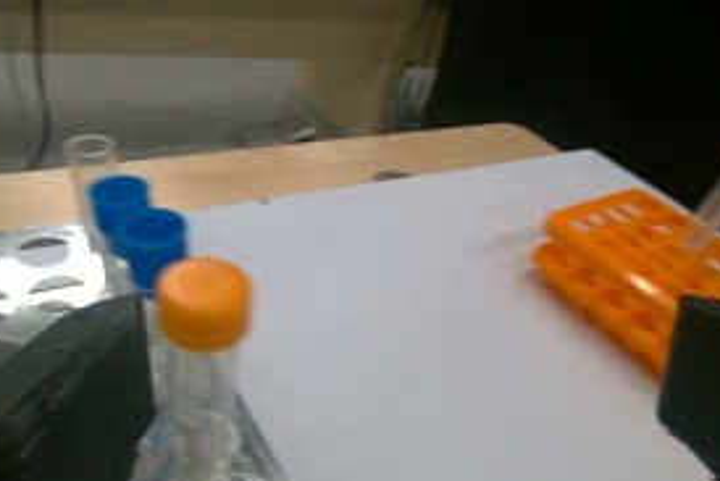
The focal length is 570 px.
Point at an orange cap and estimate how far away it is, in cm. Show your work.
Pixel: (206, 290)
Opposite edges: (203, 258), (203, 350)
Size in pixels = 350 - 258 = 92 px
True size ≈ 2.1 cm
Depth = focal length × true size / size in pixels = 570 × 2.1 / 92 = 13.0 cm
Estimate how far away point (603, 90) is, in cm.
122.9
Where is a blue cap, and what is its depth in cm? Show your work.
Pixel: (151, 235)
Opposite edges: (130, 262), (178, 214)
Size in pixels = √((178 - 130)² + (262 - 214)²) = 68 px
True size ≈ 1.7 cm
Depth = focal length × true size / size in pixels = 570 × 1.7 / 68 = 14.2 cm
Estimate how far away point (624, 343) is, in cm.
36.0
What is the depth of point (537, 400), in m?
0.309
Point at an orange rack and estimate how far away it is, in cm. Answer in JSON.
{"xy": [616, 261], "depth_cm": 34.3}
